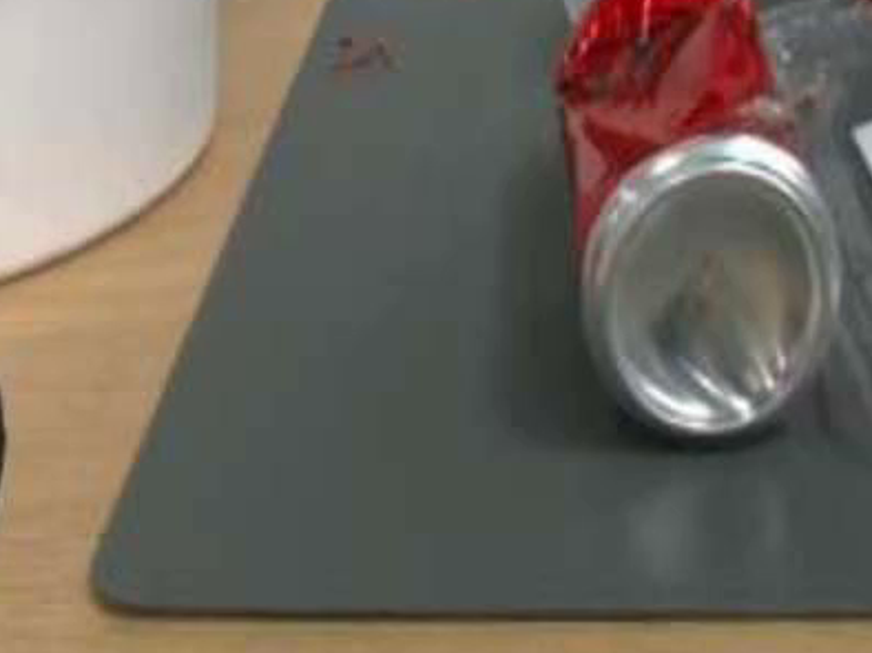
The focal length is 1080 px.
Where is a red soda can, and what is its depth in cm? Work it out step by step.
Position in the image: (684, 178)
Opposite edges: (574, 206), (814, 180)
Apparent size = √((814 − 574)² + (206 − 180)²) = 241 px
Real size ≈ 5.0 cm
Depth = focal length × real size ÷ apparent size = 1080 × 5.0 ÷ 241 = 22.4 cm
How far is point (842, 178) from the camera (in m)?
0.329
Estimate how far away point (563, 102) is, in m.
0.313
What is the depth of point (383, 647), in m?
0.215
